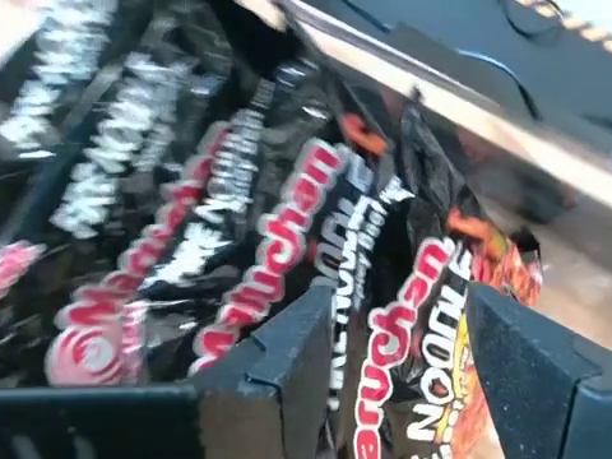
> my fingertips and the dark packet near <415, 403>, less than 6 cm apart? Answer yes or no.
Yes
